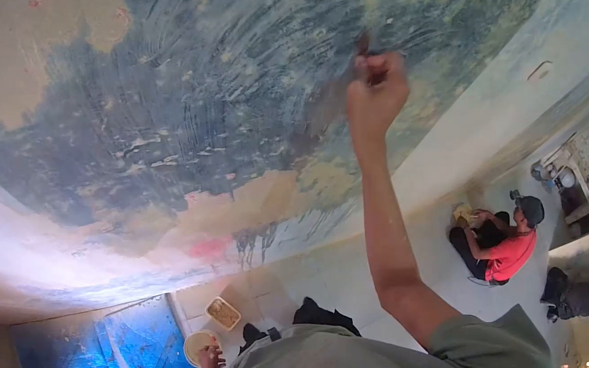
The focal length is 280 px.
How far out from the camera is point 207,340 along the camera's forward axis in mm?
1077

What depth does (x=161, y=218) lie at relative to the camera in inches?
21.24

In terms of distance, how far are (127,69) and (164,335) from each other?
4.676 feet

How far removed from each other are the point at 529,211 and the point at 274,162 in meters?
1.619

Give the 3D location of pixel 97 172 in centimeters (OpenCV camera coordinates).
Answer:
(-29.4, -2.1, 33.3)

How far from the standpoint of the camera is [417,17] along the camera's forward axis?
27.3cm

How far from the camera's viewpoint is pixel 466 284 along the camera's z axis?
1.595 metres

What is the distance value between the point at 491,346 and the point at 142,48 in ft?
1.439

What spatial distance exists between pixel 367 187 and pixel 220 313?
1240mm

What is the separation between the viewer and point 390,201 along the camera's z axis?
1.150 ft

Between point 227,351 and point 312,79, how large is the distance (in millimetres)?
1230

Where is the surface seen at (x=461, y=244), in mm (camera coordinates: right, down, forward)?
(1141, 407, 1609)

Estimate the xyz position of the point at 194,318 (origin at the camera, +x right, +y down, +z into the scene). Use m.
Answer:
(-0.548, 0.707, 1.279)

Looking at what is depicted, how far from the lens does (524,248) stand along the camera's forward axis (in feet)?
4.077

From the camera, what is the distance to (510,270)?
131.1 centimetres

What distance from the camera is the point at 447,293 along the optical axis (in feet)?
5.476

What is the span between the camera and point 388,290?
37.2 centimetres
